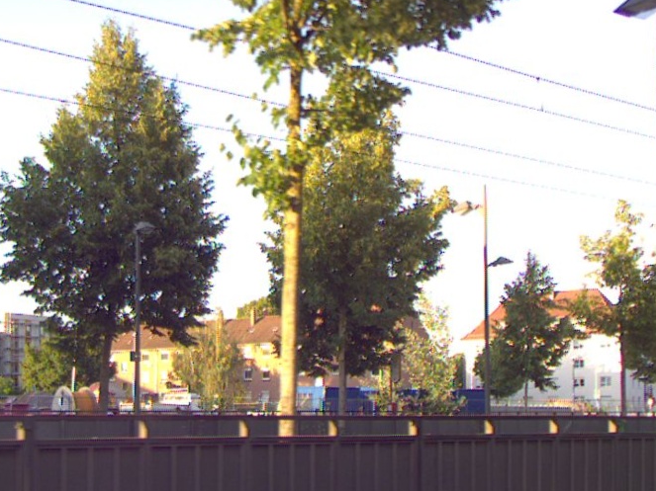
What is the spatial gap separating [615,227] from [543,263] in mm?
16441

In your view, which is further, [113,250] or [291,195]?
[113,250]

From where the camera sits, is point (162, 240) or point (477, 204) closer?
point (477, 204)

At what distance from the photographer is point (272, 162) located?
22.8 ft

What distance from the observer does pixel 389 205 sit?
22091mm

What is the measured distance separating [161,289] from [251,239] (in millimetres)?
8531

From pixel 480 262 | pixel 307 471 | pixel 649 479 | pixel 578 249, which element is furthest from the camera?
pixel 578 249

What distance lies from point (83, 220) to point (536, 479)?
72.7 ft

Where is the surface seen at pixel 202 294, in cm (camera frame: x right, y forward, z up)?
(-392, 3026, -143)

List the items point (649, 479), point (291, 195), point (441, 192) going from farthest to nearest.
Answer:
point (441, 192), point (649, 479), point (291, 195)

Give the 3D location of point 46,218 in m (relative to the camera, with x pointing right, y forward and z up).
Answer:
(-8.38, 28.51, 0.83)

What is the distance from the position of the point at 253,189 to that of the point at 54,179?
998 inches

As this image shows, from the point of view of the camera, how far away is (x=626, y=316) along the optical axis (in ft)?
93.8

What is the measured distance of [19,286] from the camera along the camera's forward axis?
96.6ft

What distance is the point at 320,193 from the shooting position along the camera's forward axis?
836 inches

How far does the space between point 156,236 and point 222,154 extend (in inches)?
890

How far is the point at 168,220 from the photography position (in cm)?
2907

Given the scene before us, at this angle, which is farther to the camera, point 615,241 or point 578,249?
point 578,249

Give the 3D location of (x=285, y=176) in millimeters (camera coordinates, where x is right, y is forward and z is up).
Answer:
(-313, 6952, 459)

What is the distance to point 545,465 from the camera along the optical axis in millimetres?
7617

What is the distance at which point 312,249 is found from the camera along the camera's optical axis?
20.5 m

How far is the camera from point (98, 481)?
205 inches

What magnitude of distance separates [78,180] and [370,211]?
1143 cm
